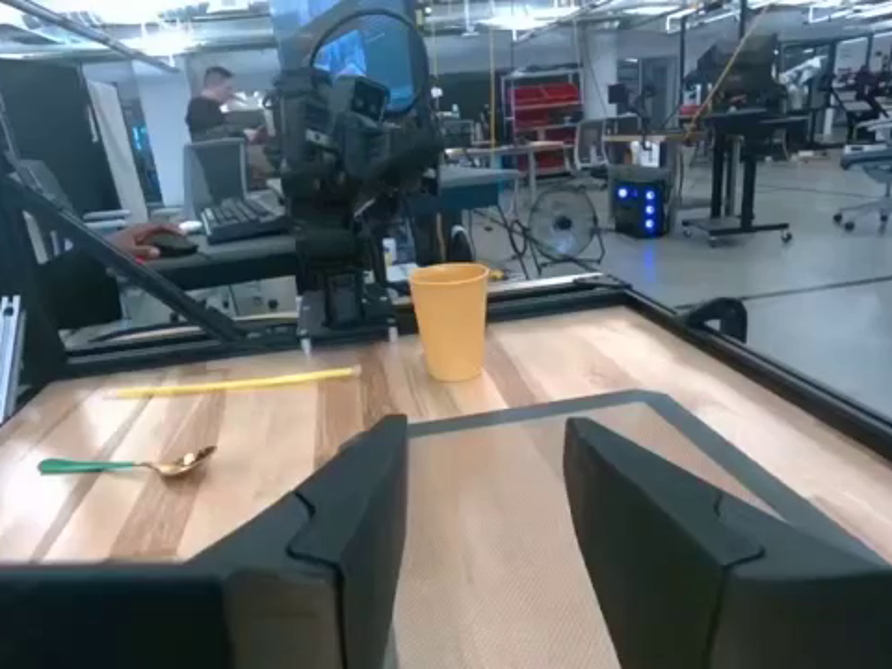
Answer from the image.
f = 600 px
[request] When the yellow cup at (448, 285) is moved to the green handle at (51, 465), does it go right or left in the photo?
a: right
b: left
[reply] b
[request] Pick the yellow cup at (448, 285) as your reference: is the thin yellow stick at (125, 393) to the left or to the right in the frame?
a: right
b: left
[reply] b
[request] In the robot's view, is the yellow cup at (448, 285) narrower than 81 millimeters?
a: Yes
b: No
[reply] a
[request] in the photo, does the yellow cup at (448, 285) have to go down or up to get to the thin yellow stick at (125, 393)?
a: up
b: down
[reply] b
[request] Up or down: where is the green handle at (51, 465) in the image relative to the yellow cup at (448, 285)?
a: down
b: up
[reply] a
